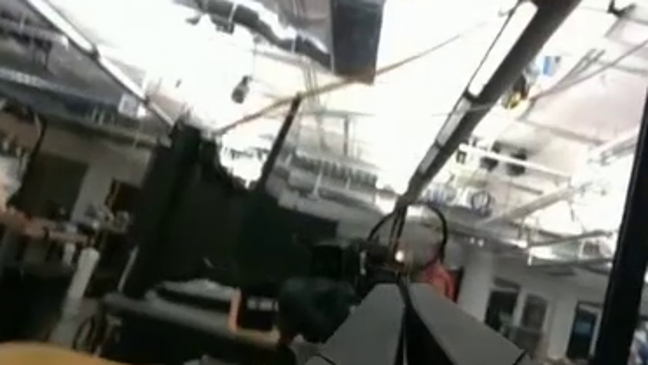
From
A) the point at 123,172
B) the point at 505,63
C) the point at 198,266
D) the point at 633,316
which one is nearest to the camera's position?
the point at 633,316

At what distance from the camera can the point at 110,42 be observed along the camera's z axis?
476.4 cm

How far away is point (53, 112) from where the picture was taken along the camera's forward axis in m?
5.046

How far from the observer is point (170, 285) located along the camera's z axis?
4.529 ft

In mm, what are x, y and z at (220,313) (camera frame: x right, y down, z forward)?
(-231, 296, 1276)

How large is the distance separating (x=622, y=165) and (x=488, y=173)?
1.093 metres

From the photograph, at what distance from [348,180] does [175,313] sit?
3.621 m

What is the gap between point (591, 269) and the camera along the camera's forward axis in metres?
4.679

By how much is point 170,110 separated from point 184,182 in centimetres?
407.6

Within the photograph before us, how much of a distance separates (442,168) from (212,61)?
2.137 metres

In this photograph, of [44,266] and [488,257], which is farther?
[488,257]

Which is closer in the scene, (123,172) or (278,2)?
(278,2)

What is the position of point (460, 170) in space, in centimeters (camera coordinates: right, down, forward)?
(120.5, -10.5, 494.6)

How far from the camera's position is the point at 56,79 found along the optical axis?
5012 mm

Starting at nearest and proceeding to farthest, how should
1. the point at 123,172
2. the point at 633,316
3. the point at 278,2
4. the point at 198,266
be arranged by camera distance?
the point at 633,316
the point at 198,266
the point at 278,2
the point at 123,172

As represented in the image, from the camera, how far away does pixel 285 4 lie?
12.589ft

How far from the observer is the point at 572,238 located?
4728 mm

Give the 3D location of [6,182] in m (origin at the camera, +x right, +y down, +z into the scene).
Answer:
(-1.821, 0.003, 3.327)

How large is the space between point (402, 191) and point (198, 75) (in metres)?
1.977

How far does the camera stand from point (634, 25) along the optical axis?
3109 millimetres

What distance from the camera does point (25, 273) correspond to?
3885mm

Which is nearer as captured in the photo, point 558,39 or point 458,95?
point 558,39

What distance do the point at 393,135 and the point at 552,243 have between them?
165.6 centimetres
